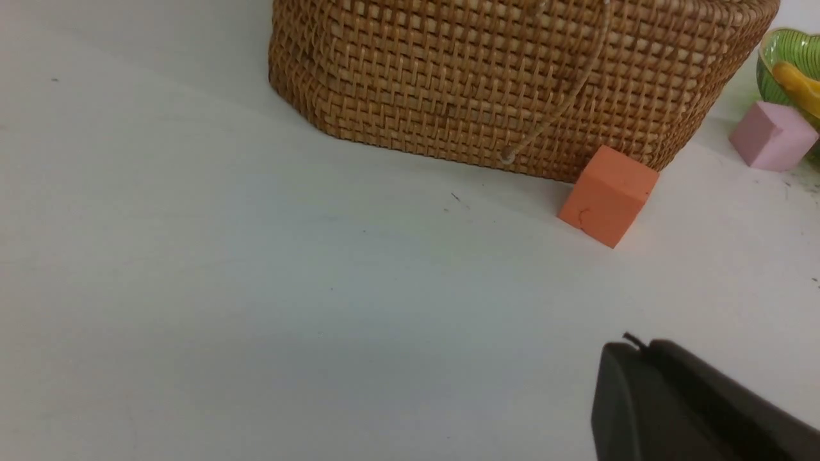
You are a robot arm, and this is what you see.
**How wide does the hand have to open to take the orange cube? Use cm.**
That'd be about 3.5 cm.

**What distance separates the orange cube from the camera? Use cm.**
That's 30.1 cm.

